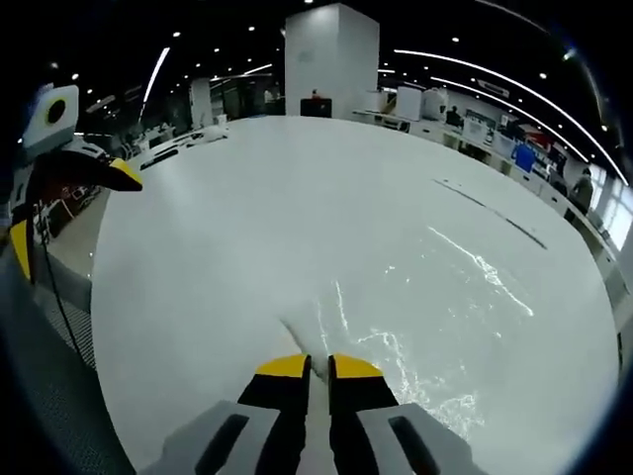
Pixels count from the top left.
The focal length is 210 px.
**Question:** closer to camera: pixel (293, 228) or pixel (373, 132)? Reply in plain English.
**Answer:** Looks like pixel (293, 228).

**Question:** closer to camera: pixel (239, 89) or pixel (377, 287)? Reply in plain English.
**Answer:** Looks like pixel (377, 287).

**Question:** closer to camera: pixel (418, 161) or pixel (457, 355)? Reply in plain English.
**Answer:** Looks like pixel (457, 355).

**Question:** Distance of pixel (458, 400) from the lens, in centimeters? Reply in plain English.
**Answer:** The depth is 9.1 cm.

